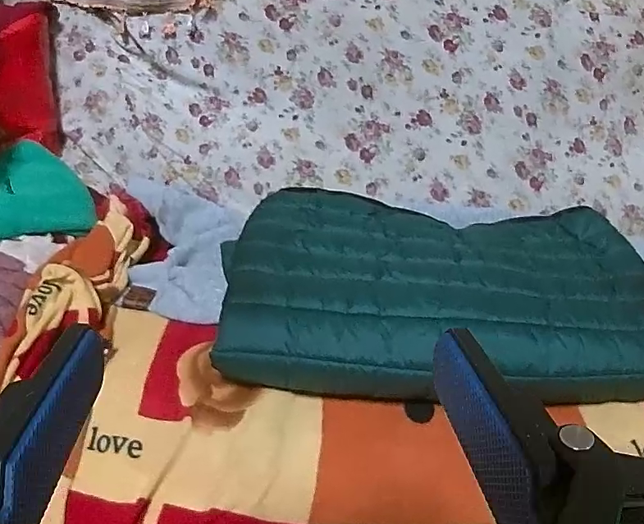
Say the depth of the spot at column 586, row 57. [cm] Leave out the unit.
67.9
How far from the camera would you say the spot at column 284, row 6 is? [cm] Leave out the unit.
70.9
What's the camera depth reading for the spot at column 43, row 267? [cm] Leave out the unit.
51.5
Does the spot at column 189, row 310 or the spot at column 37, row 20 sit farther from the camera?
spot at column 37, row 20
The spot at column 74, row 31 — depth? [cm] Leave out the unit.
75.0
Estimate the camera's range to the spot at column 35, row 318. [cm] Leave out the unit.
46.1
How far are the spot at column 586, row 57 and the spot at column 43, row 267 from each other? [cm] Leave out the unit.
82.9
Please determine how far apart the spot at column 74, row 31 and the spot at column 37, row 20 are. [cm] Leave out the unit.
8.3
